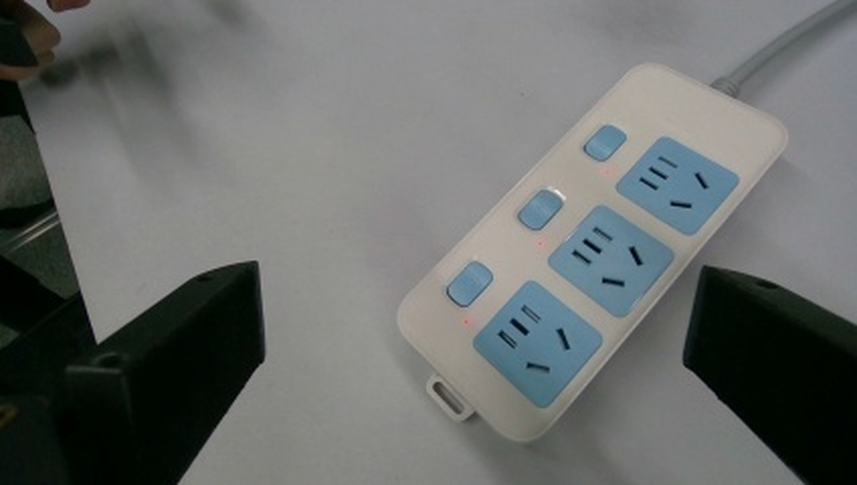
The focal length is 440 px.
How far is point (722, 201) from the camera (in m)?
0.166
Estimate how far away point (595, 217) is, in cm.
17.2
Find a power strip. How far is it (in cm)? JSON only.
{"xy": [528, 306], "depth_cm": 16.3}
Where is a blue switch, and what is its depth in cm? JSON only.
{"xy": [473, 277], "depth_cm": 17.2}
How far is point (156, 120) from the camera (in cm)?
29.0
